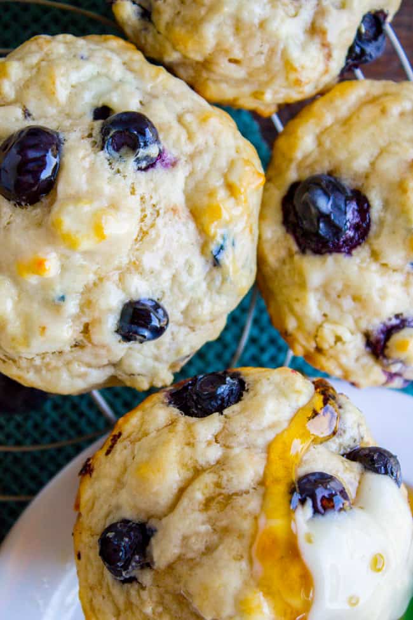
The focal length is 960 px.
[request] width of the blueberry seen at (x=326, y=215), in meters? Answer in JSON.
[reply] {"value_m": 0.019}
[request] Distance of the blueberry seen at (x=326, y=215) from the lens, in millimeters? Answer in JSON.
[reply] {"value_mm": 195}
